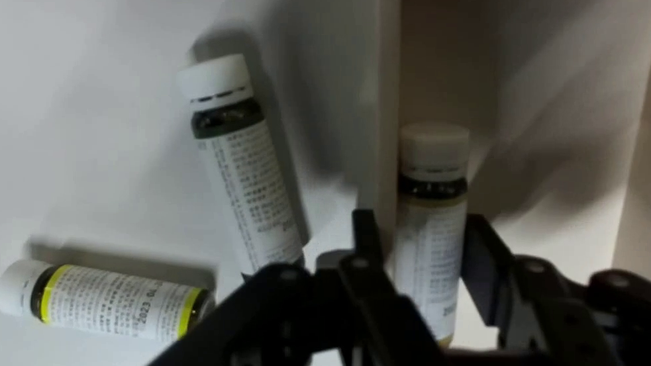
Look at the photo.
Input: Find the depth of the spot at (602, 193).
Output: 16.6 cm
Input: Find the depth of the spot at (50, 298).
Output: 18.1 cm
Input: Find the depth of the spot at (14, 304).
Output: 18.5 cm
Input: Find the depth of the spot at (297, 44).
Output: 16.2 cm
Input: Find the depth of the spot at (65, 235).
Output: 19.7 cm
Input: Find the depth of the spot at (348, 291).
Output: 11.4 cm
